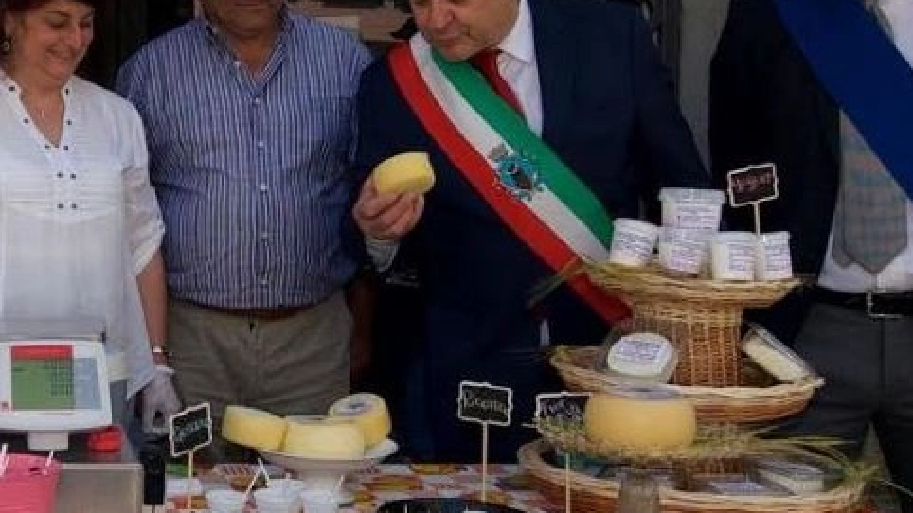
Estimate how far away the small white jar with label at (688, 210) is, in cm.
217.8
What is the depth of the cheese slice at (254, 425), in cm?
214.5
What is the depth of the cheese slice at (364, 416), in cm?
221.7
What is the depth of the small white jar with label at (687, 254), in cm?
216.8
